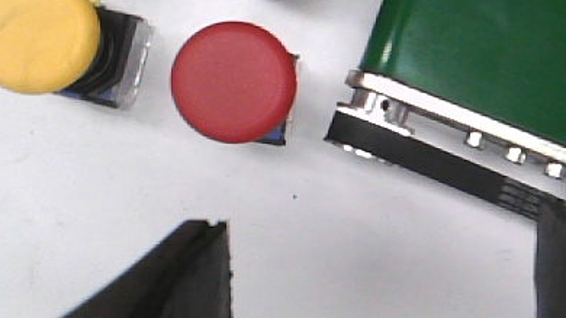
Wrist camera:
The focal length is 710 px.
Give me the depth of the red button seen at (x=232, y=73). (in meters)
0.218 m
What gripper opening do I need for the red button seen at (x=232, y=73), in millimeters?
37 mm
